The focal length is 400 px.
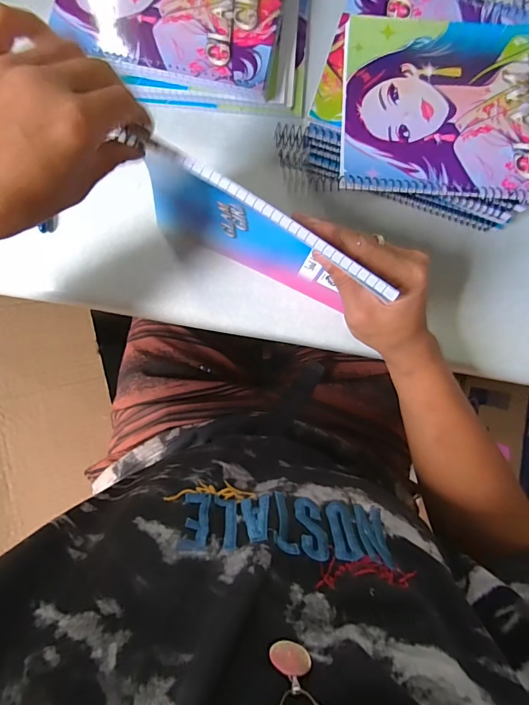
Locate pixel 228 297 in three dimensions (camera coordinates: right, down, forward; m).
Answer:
(-0.034, -0.053, 0.375)

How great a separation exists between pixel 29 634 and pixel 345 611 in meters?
0.146

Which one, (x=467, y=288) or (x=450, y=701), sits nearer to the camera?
(x=450, y=701)

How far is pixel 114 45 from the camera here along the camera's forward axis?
327mm

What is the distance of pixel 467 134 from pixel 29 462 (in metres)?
0.593

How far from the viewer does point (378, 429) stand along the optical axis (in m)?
0.498

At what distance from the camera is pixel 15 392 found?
1.694ft

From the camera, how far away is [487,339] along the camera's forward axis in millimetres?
391

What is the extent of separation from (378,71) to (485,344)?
0.859 ft

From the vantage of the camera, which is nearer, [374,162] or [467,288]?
[374,162]

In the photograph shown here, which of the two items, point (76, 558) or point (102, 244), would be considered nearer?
point (76, 558)

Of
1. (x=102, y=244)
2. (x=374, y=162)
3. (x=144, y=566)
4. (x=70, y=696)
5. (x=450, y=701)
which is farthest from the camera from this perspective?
(x=102, y=244)

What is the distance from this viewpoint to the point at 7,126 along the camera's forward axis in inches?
6.57

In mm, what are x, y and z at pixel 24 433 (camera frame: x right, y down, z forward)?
(-303, 99, 516)

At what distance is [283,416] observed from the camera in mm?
468

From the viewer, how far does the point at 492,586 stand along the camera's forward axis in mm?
259

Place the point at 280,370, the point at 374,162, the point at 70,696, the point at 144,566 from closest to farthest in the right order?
the point at 70,696 < the point at 144,566 < the point at 374,162 < the point at 280,370

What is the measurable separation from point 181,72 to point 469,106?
0.811 feet

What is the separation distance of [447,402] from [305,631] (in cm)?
18.3

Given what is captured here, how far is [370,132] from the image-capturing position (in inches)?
12.37

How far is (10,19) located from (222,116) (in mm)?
223

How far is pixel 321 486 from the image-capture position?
30.9 cm

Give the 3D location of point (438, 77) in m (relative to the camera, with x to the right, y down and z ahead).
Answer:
(0.144, -0.228, 0.316)
